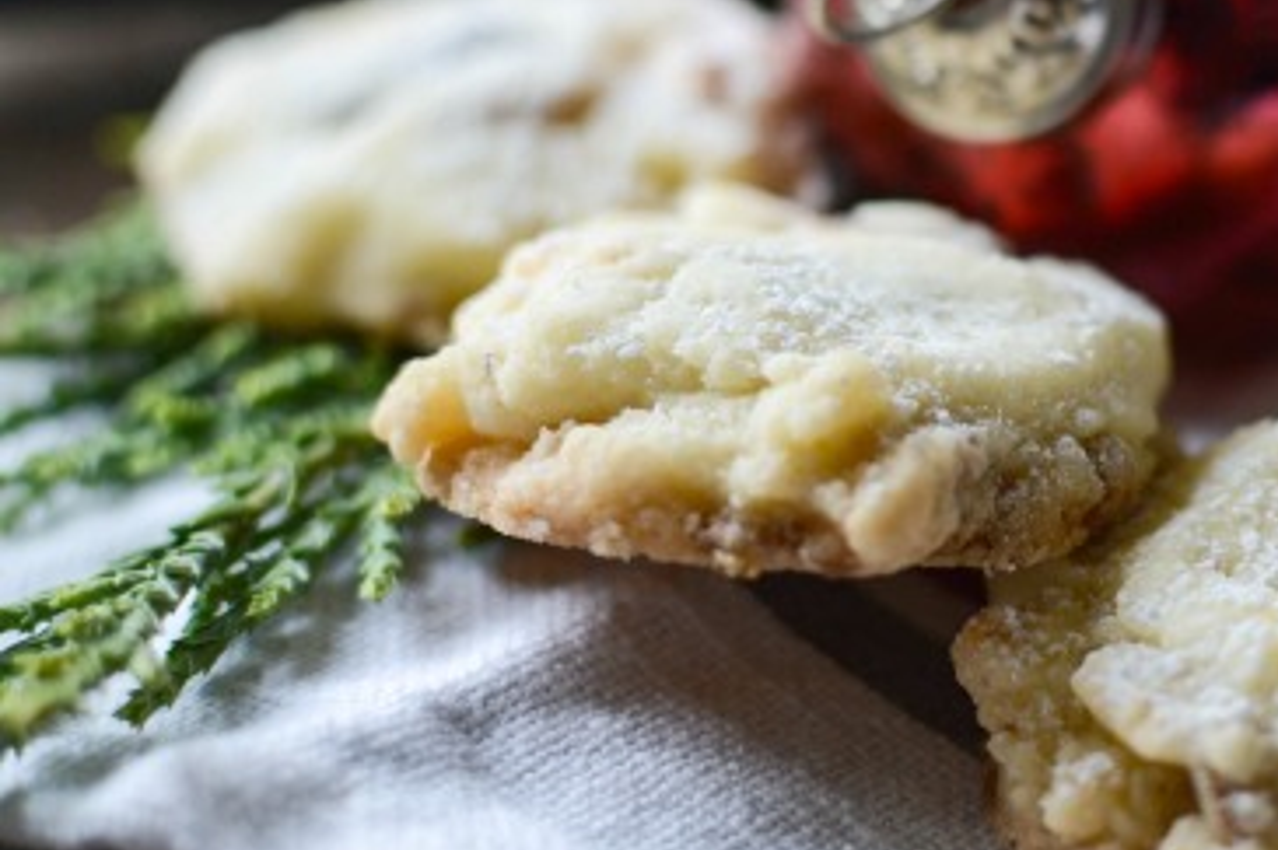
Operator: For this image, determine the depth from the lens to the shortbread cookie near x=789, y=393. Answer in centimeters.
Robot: 23.4 centimeters
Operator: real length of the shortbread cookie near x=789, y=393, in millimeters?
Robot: 52 millimeters
